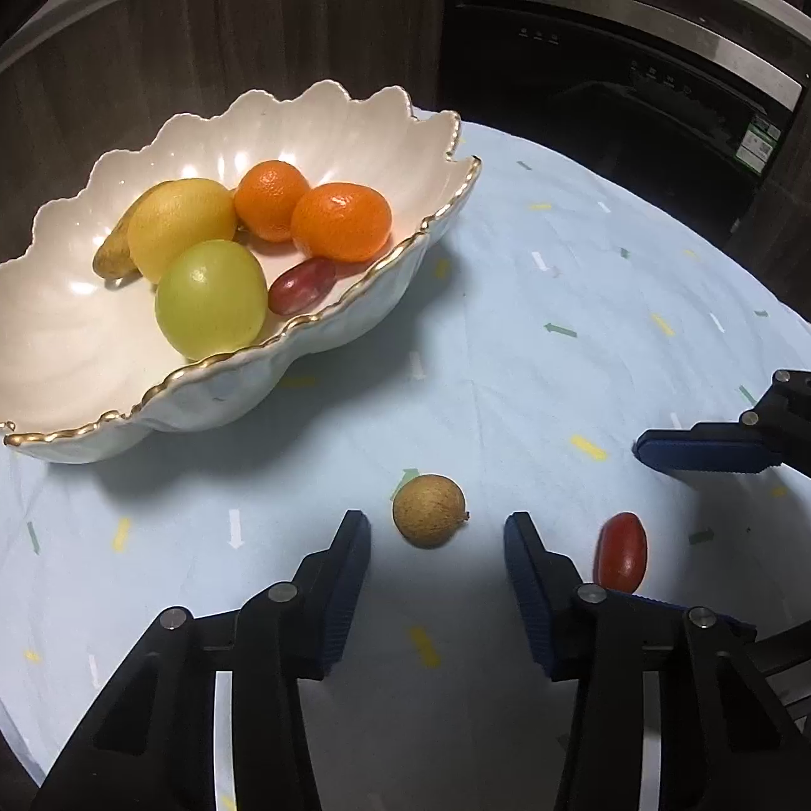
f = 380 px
Query: If the small round brown fruit @ <428, 505> is towed to the right on screen, is it being pulled toward the green fruit @ <210, 305>?
Result: No.
Query: If a caption for this image read 'the small round brown fruit @ <428, 505> is on the right, the lemon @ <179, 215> is on the left', would the caption contain an error?
Result: No.
Query: If you counted objects on each side of the photo's vertical midline, which side's count, right or left, would leave out the lemon?
Result: Right.
Query: Using screen coordinates where y increases downward, is the dy needed to move a cursor from the small round brown fruit @ <428, 505> to the lemon positive or negative?
Result: Negative.
